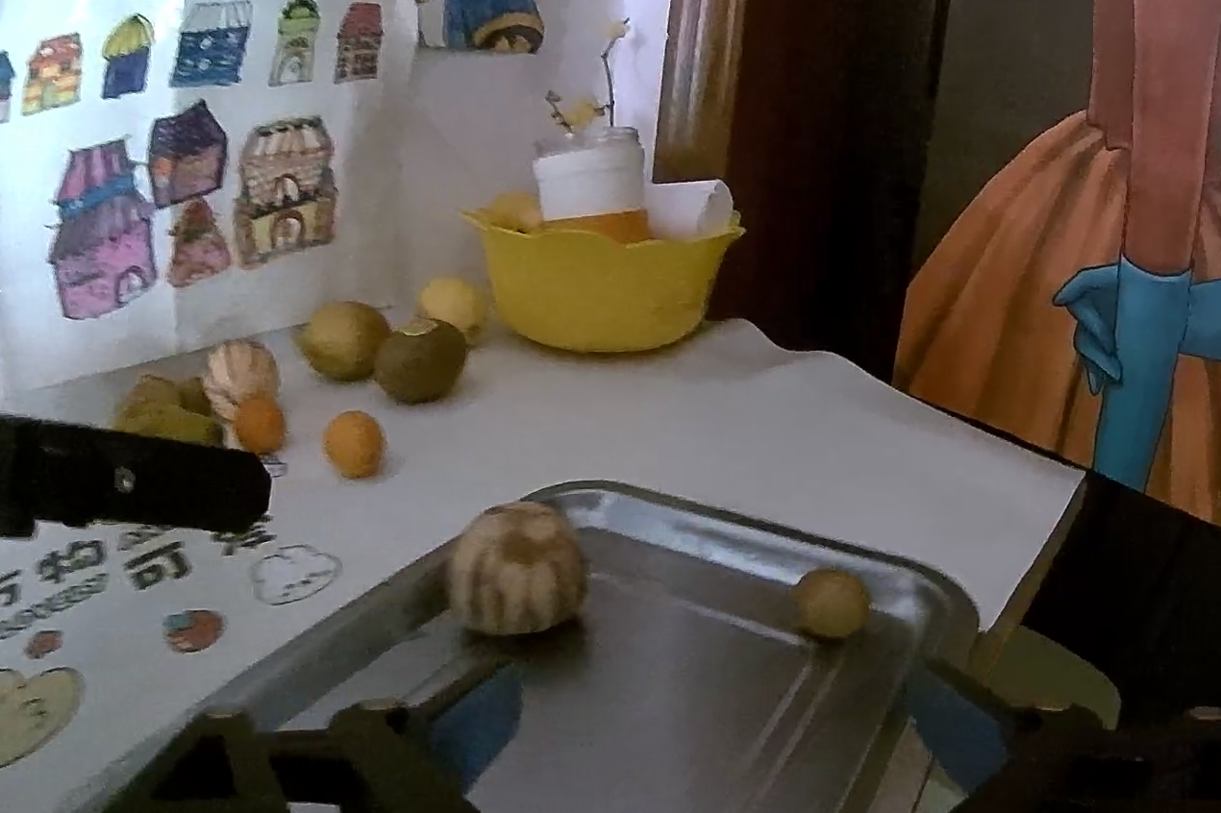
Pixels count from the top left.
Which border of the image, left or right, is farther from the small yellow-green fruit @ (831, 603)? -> Left
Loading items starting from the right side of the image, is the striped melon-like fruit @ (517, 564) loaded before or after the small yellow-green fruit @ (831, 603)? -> After
